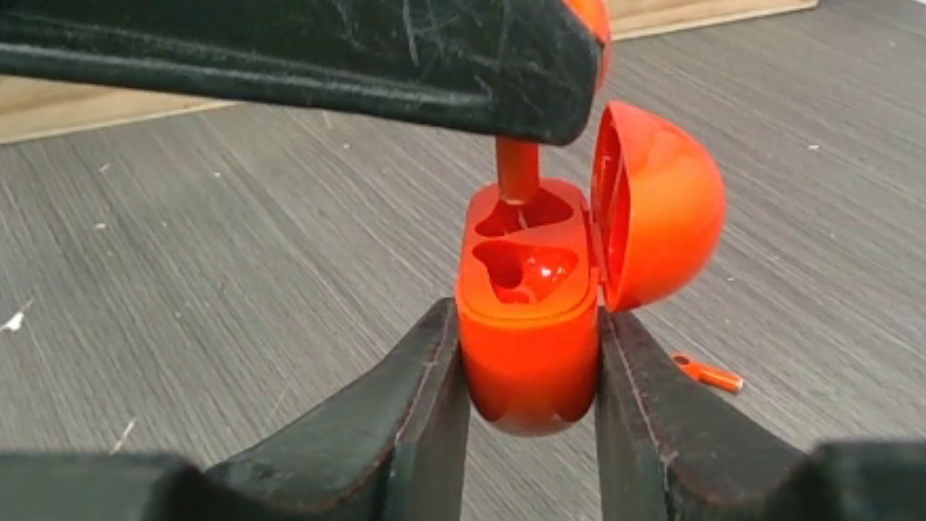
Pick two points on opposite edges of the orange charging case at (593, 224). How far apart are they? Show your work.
Actual span ≈ 4.7 cm
Edge pixels: (468, 380), (674, 126)
Span in pixels = √((674 - 468)² + (380 - 126)²) = 327 px
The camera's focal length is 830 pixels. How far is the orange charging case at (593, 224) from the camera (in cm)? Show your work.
Distance from the camera = focal length · actual span / span in pixels = 830 · 4.7 / 327 = 11.9 cm
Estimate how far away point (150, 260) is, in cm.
40.8
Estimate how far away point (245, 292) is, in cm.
38.8
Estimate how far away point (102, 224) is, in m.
0.432
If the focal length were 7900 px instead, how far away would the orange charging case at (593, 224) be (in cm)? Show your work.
Distance from the camera = focal length · actual span / span in pixels = 7900 · 4.7 / 327 = 113.5 cm
